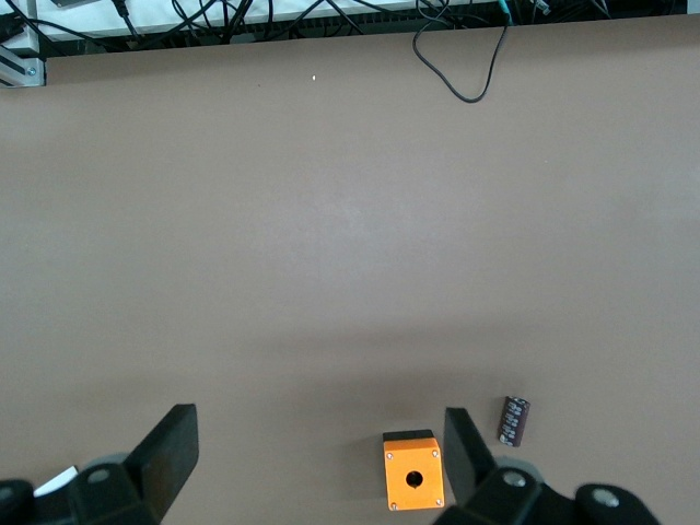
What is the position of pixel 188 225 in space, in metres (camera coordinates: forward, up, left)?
(0.615, 0.056, 0.239)

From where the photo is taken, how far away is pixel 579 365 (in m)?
0.596

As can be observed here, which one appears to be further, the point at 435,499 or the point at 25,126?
the point at 25,126

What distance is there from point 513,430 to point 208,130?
1.982ft

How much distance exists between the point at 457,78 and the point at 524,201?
201 mm

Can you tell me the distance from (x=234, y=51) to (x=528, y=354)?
2.000 ft

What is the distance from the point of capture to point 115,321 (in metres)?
0.618

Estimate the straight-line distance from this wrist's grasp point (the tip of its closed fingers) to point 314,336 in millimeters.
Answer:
449

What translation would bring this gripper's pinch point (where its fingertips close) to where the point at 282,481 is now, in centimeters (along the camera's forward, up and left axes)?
(44.6, -25.6, 9.1)

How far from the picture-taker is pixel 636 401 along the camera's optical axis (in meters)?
0.594

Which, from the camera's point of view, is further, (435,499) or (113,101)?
(113,101)

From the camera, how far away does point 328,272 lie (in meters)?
0.608

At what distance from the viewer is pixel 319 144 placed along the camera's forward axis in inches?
23.98

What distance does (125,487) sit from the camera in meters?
0.104

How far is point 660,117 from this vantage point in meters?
0.594

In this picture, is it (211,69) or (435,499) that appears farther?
(211,69)

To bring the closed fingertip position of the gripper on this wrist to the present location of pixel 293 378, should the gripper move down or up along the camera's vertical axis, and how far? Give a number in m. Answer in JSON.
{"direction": "down", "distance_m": 0.106}

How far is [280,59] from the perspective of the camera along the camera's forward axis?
2.007 feet

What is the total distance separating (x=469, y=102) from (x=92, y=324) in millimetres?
637

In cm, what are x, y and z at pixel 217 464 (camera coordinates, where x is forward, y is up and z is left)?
(61.3, -29.2, 19.8)

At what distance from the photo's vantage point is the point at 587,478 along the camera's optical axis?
1.954 feet

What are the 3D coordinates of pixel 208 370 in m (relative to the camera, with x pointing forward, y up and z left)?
(0.613, -0.154, 0.210)

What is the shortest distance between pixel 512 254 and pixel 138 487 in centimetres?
56.9

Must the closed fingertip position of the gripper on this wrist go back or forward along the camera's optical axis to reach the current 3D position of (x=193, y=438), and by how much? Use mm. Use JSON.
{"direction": "back", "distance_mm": 18}

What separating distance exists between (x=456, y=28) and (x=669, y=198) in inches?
15.39
